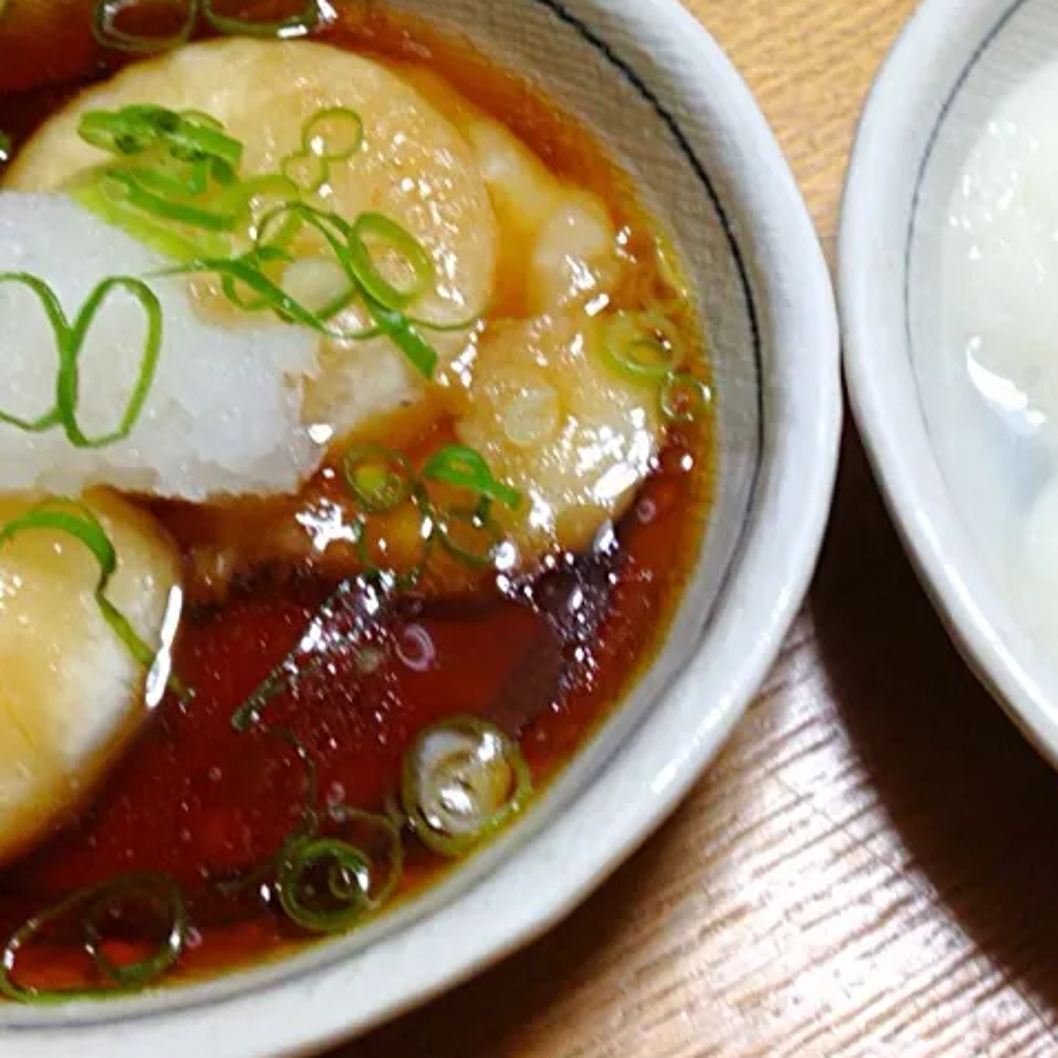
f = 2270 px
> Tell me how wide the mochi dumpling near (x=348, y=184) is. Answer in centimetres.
4.5 cm.
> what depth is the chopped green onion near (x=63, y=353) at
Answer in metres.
0.212 m.
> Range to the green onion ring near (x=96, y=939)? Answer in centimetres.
21.5 cm.
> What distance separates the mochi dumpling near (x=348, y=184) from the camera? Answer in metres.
0.238 m.
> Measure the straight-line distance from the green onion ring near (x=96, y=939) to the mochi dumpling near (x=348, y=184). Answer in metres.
0.080 m.
